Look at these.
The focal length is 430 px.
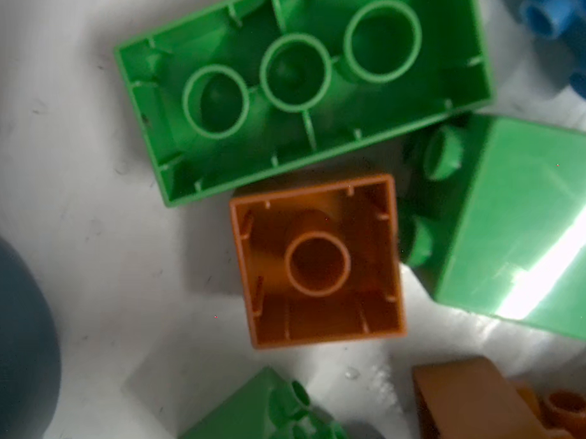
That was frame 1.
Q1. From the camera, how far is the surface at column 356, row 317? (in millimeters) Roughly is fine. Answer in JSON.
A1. {"result_mm": 96}

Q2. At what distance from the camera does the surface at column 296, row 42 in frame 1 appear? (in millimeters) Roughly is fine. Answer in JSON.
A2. {"result_mm": 82}

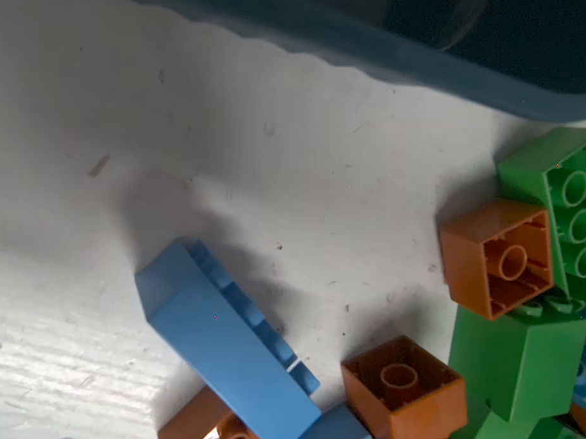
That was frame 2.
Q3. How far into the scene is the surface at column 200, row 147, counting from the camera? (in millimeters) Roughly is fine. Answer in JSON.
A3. {"result_mm": 137}

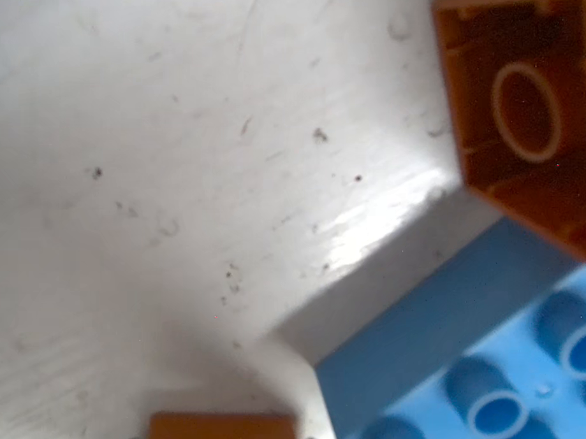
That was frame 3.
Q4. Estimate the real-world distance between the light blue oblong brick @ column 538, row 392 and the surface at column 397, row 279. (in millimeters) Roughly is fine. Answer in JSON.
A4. {"result_mm": 27}

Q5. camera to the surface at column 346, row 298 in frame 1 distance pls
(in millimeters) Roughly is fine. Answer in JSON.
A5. {"result_mm": 101}

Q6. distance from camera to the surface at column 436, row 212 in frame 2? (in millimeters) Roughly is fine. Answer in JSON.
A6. {"result_mm": 187}

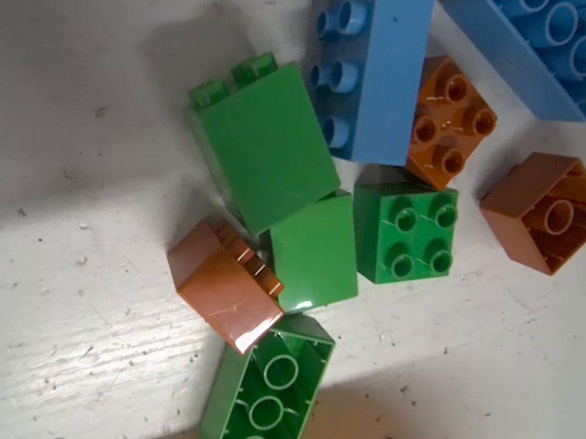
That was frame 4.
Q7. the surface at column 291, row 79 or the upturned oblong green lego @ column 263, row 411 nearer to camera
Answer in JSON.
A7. {"result": "surface at column 291, row 79"}

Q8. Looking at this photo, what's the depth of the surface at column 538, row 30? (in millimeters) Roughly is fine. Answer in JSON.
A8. {"result_mm": 164}

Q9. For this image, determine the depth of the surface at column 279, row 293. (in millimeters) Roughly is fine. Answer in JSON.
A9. {"result_mm": 144}

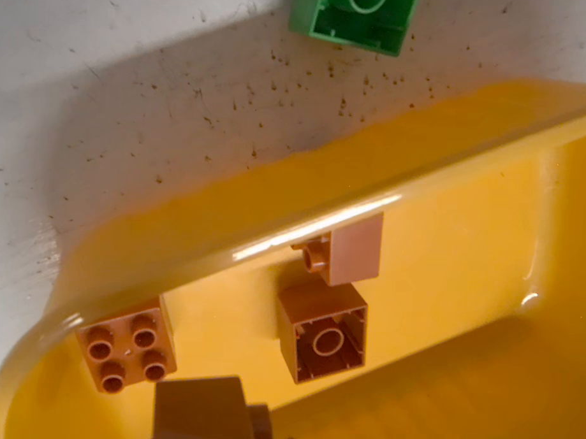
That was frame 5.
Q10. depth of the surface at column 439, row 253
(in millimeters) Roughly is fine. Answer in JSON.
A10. {"result_mm": 214}

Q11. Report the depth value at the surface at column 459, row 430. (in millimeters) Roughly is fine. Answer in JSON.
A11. {"result_mm": 221}

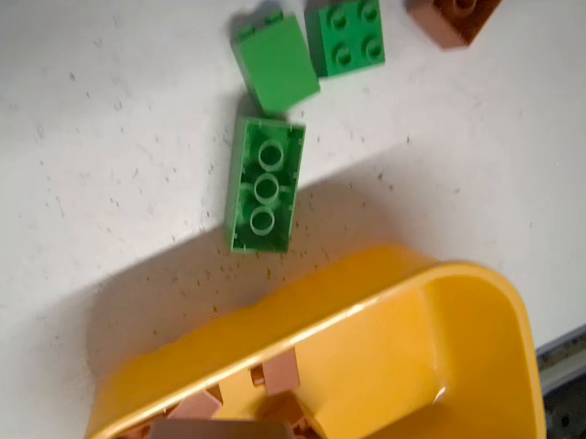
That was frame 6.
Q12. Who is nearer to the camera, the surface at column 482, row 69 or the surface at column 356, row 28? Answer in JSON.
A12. {"result": "surface at column 356, row 28"}

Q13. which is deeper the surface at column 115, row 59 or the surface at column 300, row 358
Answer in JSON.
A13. {"result": "surface at column 300, row 358"}

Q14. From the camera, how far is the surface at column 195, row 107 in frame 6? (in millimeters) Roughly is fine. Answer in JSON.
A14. {"result_mm": 219}

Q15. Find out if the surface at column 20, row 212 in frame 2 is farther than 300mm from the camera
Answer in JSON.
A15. {"result": false}

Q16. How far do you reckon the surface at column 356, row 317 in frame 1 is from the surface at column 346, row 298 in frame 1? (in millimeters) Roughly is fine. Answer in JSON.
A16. {"result_mm": 6}

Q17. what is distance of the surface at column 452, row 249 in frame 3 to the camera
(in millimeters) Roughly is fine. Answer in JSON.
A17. {"result_mm": 90}

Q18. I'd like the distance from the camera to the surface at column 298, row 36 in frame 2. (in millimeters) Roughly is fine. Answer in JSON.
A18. {"result_mm": 75}

